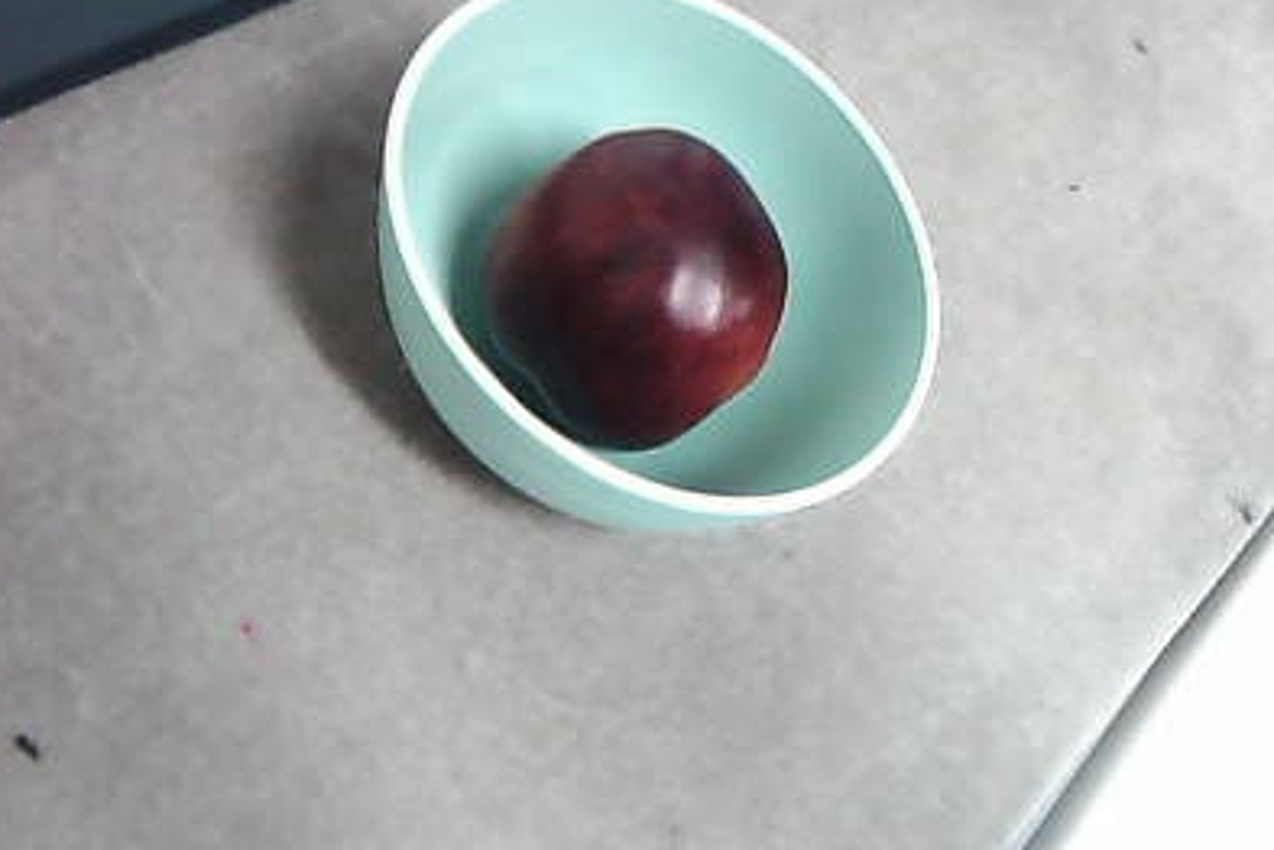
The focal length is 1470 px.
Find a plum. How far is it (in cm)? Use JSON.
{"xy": [640, 287], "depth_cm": 28.3}
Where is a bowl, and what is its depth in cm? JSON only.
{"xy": [850, 436], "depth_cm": 30.7}
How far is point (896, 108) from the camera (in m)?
0.41
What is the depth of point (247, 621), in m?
0.28
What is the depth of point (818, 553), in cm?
35.0
